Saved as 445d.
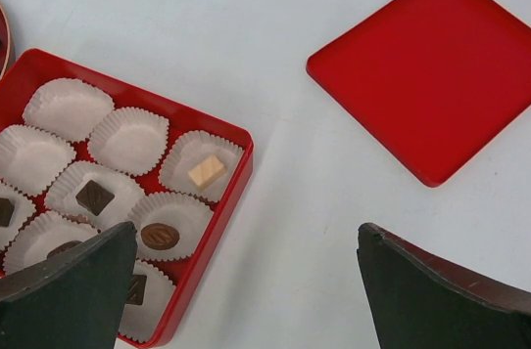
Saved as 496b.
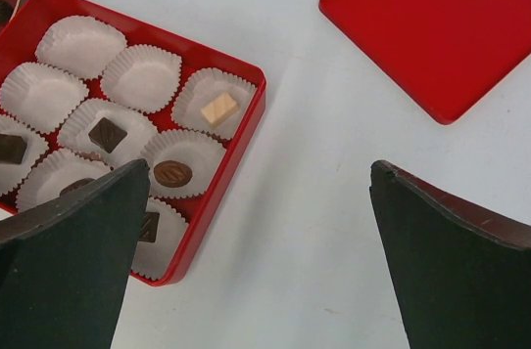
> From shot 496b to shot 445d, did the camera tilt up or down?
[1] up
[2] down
[1]
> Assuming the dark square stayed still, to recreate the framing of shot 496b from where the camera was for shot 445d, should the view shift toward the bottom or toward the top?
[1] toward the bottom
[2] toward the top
[1]
